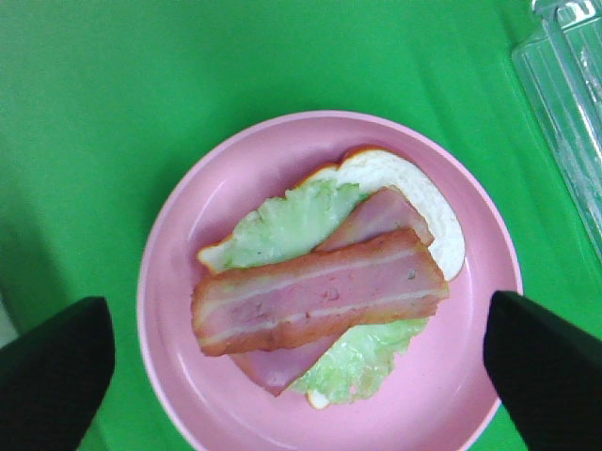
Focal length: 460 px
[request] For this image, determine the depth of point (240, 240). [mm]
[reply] Point (240, 240) sits about 250 mm away.
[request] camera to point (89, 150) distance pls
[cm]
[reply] It's roughly 26.9 cm from the lens.
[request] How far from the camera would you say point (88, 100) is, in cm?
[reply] Maybe 27.0 cm.
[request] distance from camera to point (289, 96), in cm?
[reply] I'd say 28.6 cm.
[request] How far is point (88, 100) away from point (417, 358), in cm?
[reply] It's about 24.5 cm.
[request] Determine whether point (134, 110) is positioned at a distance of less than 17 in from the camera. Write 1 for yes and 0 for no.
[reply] 1
